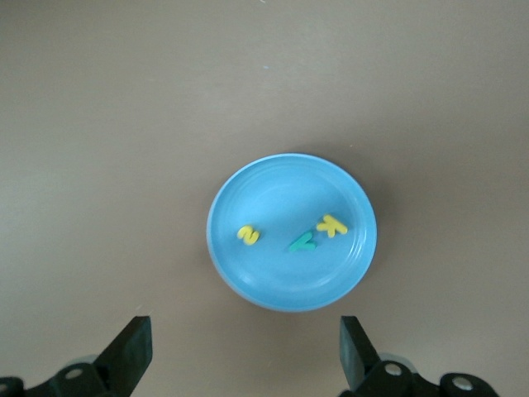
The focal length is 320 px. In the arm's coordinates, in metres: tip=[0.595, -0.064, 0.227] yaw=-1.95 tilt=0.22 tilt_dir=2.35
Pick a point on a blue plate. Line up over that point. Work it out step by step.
Blue plate: pixel (282, 194)
Going straight down, the gripper lands at: (275, 198)
Offset right in the image: about 0.008 m
Offset up in the image: about 0.004 m
Image right, in the arm's axes = (cos(yaw), sin(yaw)) = (cos(-1.95), sin(-1.95)) = (-0.370, -0.929)
Image up, in the arm's axes = (-sin(yaw), cos(yaw)) = (0.929, -0.370)
Move = offset right * image right + offset up * image up = 0.008 * (-0.370, -0.929) + 0.004 * (0.929, -0.370) = (0.001, -0.009) m
Goal = tip + move = (0.595, -0.064) + (0.001, -0.009) = (0.596, -0.073) m
Distance to move = sqrt(0.001^2 + (-0.009)^2) = 0.009 m
Lined up already (within 0.02 m)? 0.009 < 0.02, so yes
